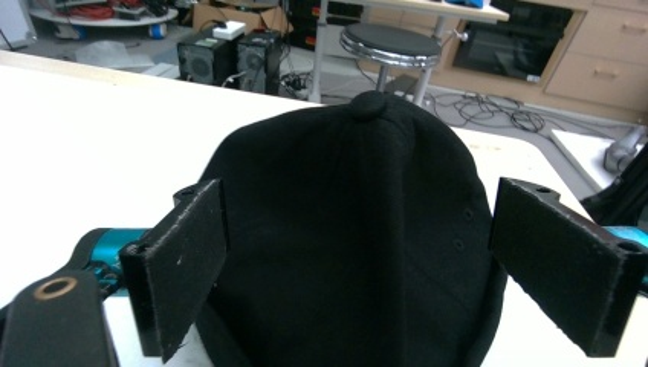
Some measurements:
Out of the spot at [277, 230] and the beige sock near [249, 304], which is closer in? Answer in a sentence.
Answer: There isn't a beige sock in this view.
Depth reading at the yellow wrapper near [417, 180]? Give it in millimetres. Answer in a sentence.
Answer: This image doesn't seem to have a yellow wrapper in it.
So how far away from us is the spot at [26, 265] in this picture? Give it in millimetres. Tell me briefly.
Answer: 182 millimeters.
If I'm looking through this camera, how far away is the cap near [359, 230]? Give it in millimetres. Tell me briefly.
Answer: Roughly 133 millimeters from the viewpoint.
